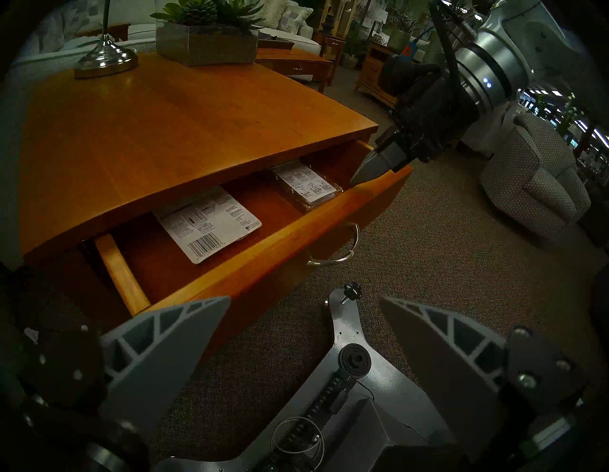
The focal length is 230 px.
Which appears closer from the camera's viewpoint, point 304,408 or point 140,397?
point 140,397

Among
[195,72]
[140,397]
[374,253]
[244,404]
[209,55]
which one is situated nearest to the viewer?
[140,397]

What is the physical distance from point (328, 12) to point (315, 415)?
14.679 feet

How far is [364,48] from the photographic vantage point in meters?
4.150

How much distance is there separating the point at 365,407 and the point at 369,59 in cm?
363.0

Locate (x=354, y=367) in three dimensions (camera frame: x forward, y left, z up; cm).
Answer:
(61.6, -14.1, -36.3)

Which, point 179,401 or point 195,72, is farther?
point 179,401

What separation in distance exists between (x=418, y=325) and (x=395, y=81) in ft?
0.835

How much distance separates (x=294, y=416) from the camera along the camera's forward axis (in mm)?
515

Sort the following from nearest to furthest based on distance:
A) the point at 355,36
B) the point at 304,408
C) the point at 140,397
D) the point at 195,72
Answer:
the point at 140,397, the point at 195,72, the point at 304,408, the point at 355,36

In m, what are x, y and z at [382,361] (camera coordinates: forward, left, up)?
(0.659, -0.235, -0.372)

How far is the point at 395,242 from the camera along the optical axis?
46.39 inches

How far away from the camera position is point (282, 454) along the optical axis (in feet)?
1.389

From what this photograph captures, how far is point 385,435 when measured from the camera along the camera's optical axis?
441 mm

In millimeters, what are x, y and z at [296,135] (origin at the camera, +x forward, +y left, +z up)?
(329, 10, 147)

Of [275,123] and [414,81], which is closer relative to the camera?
[414,81]

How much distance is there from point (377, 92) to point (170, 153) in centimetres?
335.3

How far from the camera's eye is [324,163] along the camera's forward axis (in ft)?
1.638

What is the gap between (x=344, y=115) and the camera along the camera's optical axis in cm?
44.6

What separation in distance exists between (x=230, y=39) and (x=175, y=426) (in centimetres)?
97.5

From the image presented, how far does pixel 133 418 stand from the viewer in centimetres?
4.9

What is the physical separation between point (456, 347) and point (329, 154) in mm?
482

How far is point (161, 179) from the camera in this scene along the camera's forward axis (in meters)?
0.203
